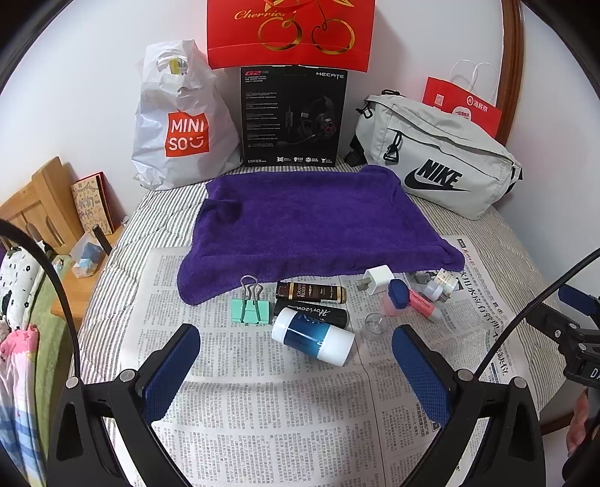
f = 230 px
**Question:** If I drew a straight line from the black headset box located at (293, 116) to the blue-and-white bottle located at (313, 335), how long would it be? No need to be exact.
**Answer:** 41 cm

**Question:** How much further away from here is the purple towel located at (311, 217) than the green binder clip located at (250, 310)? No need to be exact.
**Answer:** 12 cm

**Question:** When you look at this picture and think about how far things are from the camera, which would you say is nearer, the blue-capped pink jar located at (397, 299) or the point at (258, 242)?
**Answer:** the blue-capped pink jar located at (397, 299)

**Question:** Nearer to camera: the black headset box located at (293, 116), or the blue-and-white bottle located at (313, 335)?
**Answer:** the blue-and-white bottle

